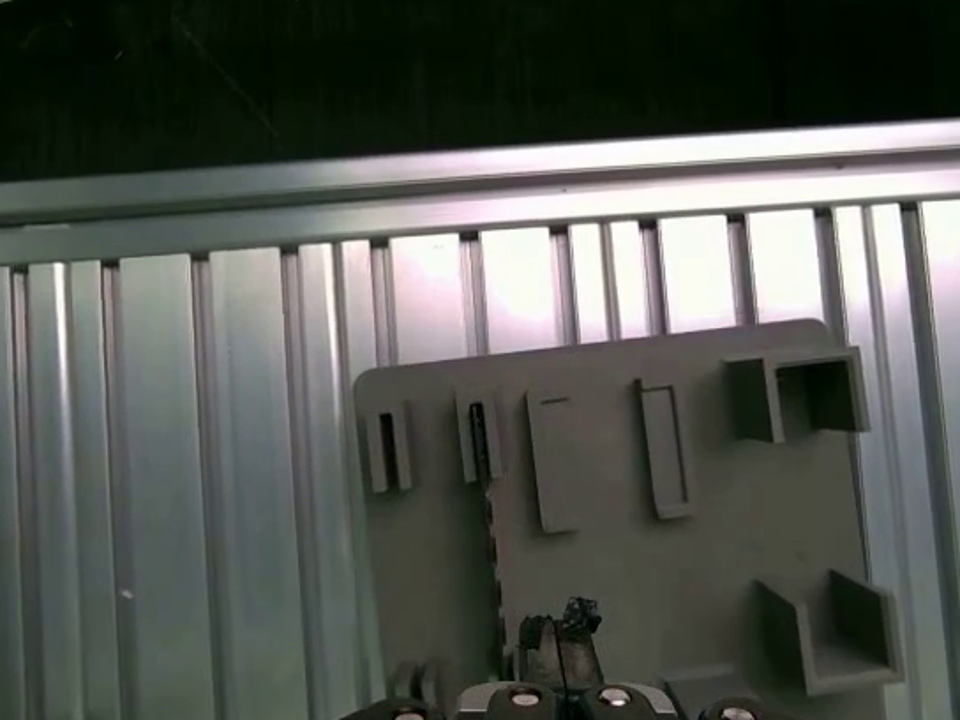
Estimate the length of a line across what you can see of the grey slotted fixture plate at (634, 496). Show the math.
Actual size ~ 20.6 cm
Opposite edges: (378, 586), (858, 531)
Size in the image = sqrt((858 - 378)**2 + (586 - 531)**2) = 483 px
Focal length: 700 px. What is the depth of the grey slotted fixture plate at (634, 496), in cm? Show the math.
Distance from the camera = focal length * actual size / size in the image = 700 * 20.6 / 483 = 29.9 cm
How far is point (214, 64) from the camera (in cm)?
113.5
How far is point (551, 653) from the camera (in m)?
0.143
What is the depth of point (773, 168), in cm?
31.3
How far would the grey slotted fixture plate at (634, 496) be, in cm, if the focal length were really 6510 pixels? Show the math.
Distance from the camera = focal length * actual size / size in the image = 6510 * 20.6 / 483 = 277.7 cm
